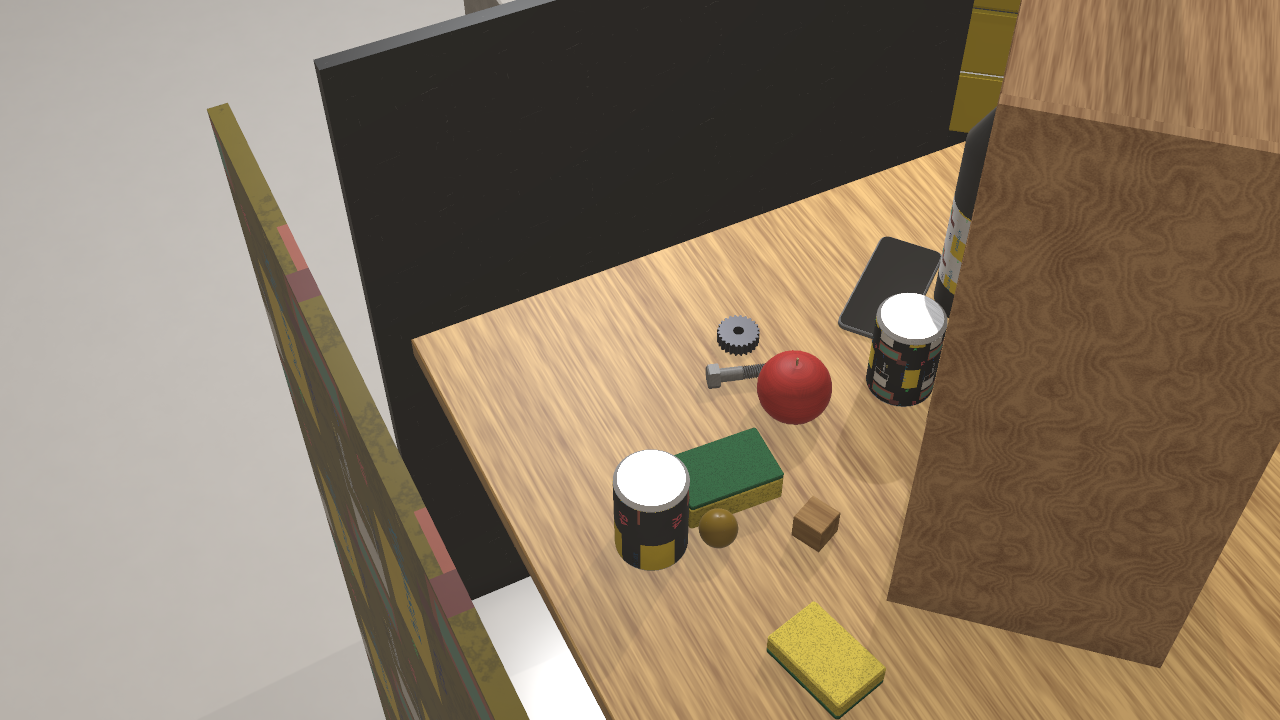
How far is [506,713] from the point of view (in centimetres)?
94.7

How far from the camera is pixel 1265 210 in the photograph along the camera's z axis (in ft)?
3.19

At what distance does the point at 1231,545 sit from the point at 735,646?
517 mm

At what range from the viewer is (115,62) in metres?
3.31

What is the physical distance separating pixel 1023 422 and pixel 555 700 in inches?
49.37

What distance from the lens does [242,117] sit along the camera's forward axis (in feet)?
10.44

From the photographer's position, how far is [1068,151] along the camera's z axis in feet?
3.22

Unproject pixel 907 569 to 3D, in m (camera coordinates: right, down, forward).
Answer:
(0.253, 0.198, 1.390)

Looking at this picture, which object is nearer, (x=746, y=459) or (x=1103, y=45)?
(x=1103, y=45)

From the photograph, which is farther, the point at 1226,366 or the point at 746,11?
the point at 746,11

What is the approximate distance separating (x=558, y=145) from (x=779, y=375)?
435 millimetres

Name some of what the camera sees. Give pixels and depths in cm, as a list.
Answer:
- can [906, 349]: 152.4 cm
- bolt [730, 374]: 160.7 cm

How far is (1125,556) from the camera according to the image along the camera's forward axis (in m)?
1.28

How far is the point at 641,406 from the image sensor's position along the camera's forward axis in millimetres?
1602

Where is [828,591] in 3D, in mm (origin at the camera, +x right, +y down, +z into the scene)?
(186, 228, 1447)

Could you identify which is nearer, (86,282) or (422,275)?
(422,275)

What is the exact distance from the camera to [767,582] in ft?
4.77

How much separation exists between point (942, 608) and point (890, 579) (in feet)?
0.20
